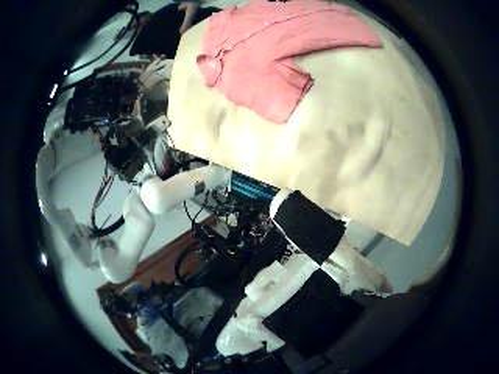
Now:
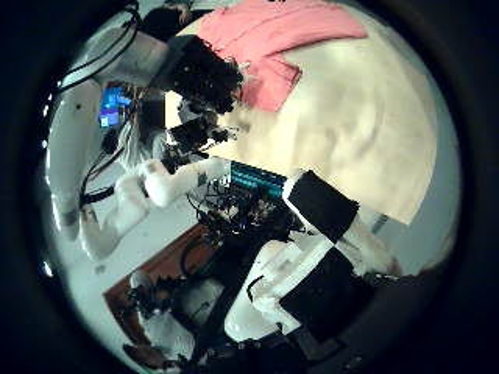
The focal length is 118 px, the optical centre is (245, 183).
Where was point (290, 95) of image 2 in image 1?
[300, 105]
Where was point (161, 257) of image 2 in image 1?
[157, 259]
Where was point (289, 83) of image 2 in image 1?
[299, 91]
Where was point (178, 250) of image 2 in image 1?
[175, 252]
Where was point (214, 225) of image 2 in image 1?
[209, 241]
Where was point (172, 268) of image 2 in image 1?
[167, 271]
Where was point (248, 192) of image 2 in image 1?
[249, 203]
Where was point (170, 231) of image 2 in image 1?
[168, 233]
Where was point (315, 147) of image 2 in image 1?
[323, 162]
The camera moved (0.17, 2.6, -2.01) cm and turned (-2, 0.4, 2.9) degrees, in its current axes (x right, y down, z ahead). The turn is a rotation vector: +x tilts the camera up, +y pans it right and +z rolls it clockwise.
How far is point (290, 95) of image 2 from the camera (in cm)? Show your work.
In image 1: (300, 105)
Lens distortion: too large to triangulate
Depth by eye ≈ 25.0 cm
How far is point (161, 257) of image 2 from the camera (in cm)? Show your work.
In image 1: (157, 259)
Lens distortion: too large to triangulate
Depth by eye ≈ 110.1 cm
